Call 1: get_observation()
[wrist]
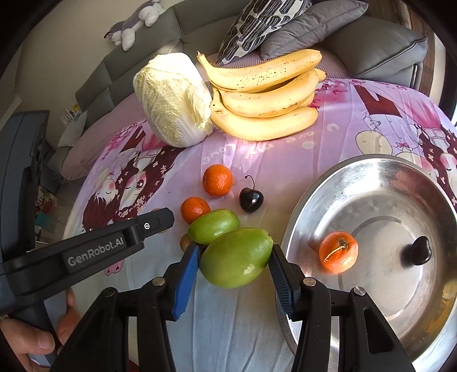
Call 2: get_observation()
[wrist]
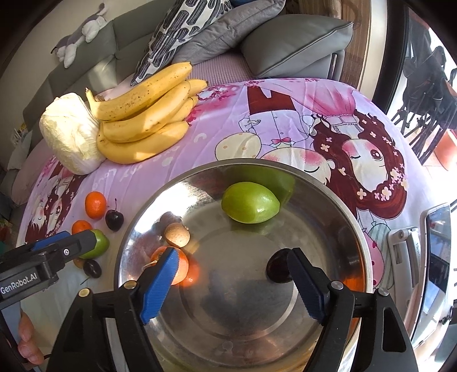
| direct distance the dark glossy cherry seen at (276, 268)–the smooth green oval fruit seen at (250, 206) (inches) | 2.3 |
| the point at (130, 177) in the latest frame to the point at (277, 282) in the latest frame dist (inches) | 9.5 |
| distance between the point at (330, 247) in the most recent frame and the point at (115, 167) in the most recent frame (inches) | 12.9 |
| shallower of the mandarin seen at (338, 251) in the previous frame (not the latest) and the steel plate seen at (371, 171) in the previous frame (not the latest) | mandarin |
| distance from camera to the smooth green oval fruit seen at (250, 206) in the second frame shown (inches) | 6.0 |
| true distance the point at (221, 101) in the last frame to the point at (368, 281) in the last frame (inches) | 13.5 |
